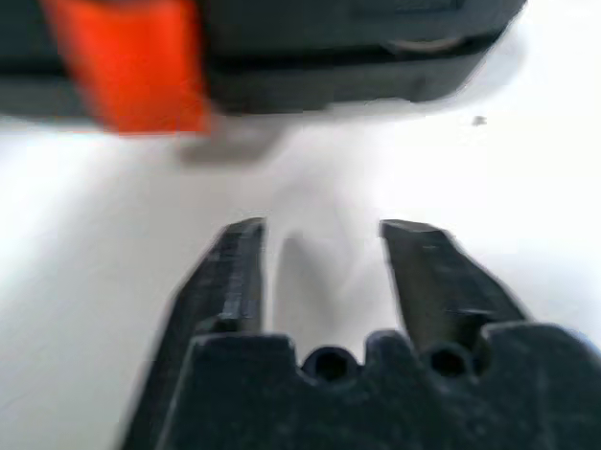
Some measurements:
Say which is more distant from the camera: point column 36, row 271 or point column 480, row 108. Point column 480, row 108 is farther.
Is it point column 428, row 98 or point column 548, row 278 that's farther from the camera? Point column 428, row 98 is the farther one.
How distant is point column 480, row 108 from point column 469, row 107, in m? The distance is about 0.005 meters.
Judging from the image, how far is point column 548, row 278 from point column 184, row 294, in m? Roughly 0.118 meters in a straight line.
Depth reading at point column 469, row 107, in m? About 0.152 meters.
